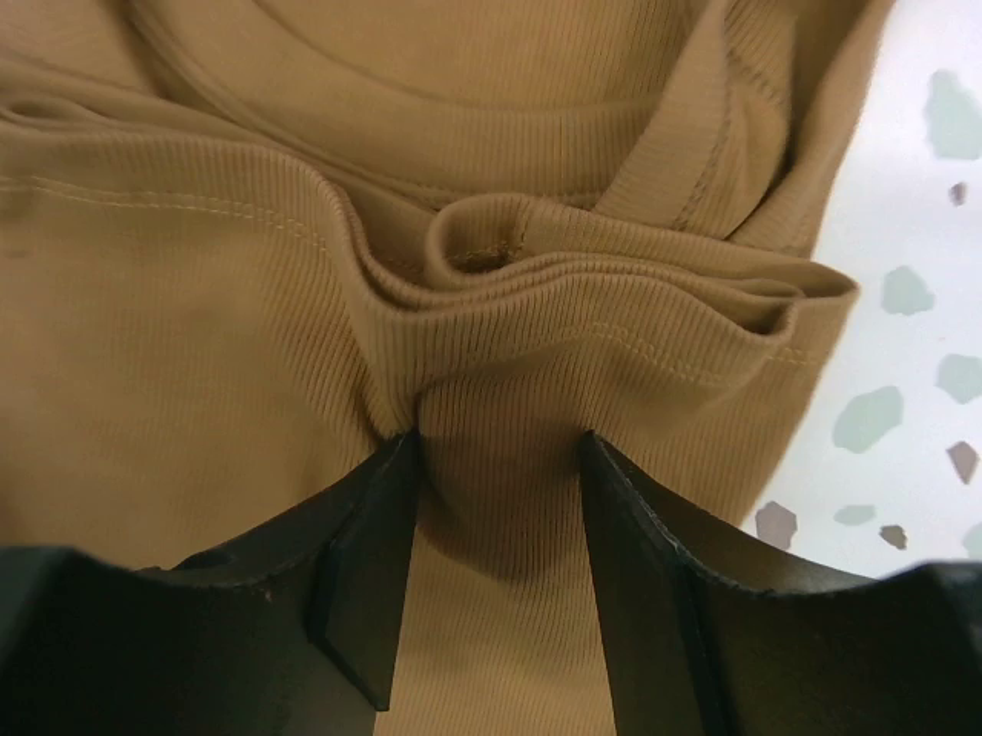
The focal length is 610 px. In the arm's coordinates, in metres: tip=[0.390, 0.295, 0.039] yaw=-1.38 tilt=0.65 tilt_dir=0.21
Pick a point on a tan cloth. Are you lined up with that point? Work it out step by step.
Tan cloth: pixel (304, 230)
Spot straight below the gripper: (497, 449)
Offset right in the image ≈ -0.041 m
Offset up in the image ≈ 0.053 m
Image right, in the arm's axes = (cos(yaw), sin(yaw)) = (cos(-1.38), sin(-1.38)) = (0.190, -0.982)
Image up, in the arm's axes = (-sin(yaw), cos(yaw)) = (0.982, 0.190)
Move = offset right · image right + offset up · image up = -0.041 · (0.190, -0.982) + 0.053 · (0.982, 0.190) = (0.044, 0.050) m
Target = tip + move = (0.390, 0.295) + (0.044, 0.050) = (0.434, 0.345) m
Distance to move = √(0.044² + 0.050²) = 0.067 m
Lined up (within 0.02 m)? 0.067 ≥ 0.02, so no
